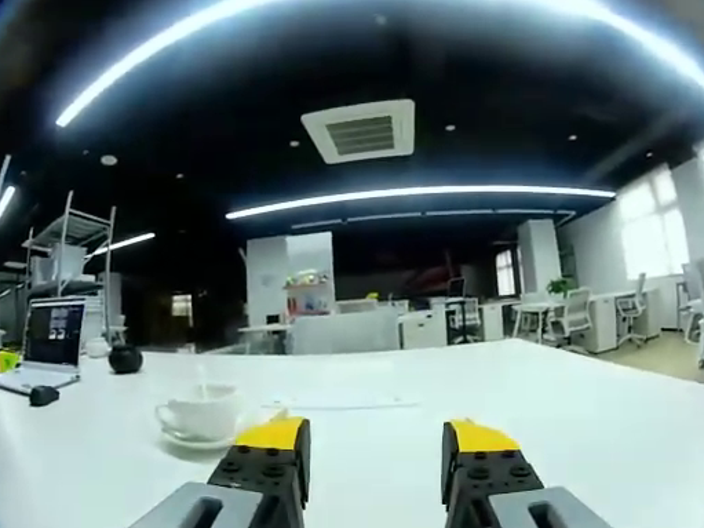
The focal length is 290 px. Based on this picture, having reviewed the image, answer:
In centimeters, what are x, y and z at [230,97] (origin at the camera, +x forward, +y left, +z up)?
(197.6, 102.0, 138.8)

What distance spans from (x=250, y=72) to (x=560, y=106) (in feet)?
8.934

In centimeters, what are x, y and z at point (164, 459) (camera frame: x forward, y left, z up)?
(24.1, 23.9, -23.1)

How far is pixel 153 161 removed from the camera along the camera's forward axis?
101.35 inches

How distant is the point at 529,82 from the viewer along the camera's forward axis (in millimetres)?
1750

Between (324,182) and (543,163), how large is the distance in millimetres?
2902

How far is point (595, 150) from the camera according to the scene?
8.206 ft

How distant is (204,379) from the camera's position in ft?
2.244

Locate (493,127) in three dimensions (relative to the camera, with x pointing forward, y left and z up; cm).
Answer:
(247.0, -139.8, 141.8)

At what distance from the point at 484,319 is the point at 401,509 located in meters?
5.425

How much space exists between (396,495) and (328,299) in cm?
402.9

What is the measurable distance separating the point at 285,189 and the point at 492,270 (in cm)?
394.3

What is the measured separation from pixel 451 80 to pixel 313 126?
1.215 metres

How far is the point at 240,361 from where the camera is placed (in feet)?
3.172

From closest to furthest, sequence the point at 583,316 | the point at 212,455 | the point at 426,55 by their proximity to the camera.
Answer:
the point at 212,455, the point at 426,55, the point at 583,316

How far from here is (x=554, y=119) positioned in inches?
84.60

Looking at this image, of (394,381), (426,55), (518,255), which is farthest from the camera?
(518,255)

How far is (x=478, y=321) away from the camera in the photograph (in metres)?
4.971

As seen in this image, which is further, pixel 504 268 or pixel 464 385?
pixel 504 268

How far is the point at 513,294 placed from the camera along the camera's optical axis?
500.0 cm

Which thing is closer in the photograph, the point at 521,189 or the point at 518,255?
the point at 521,189

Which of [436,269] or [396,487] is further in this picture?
[436,269]

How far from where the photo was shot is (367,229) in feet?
17.387
